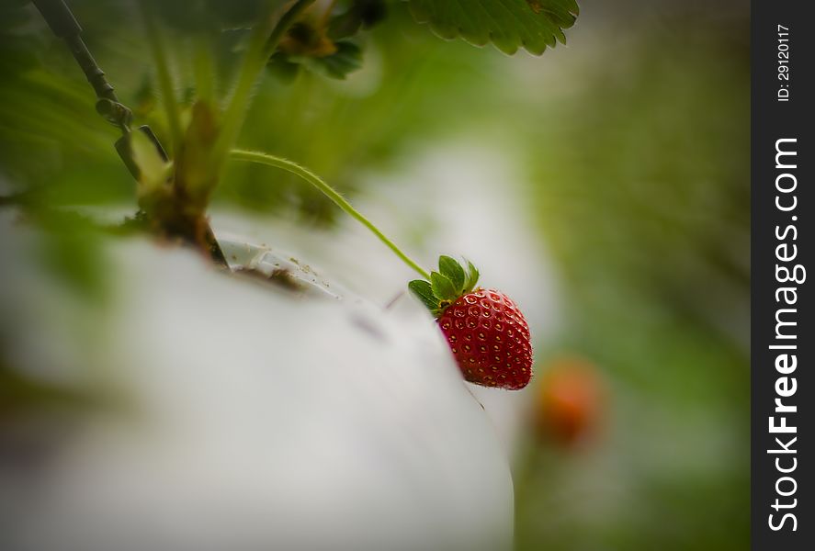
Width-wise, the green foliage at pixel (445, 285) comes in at 0.018 m.
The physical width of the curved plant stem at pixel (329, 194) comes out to 0.002 m.
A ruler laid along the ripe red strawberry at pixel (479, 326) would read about 0.041 m.
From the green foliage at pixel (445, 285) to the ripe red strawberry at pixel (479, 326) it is 0.015 m.
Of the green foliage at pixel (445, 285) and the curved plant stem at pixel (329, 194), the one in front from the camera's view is the curved plant stem.
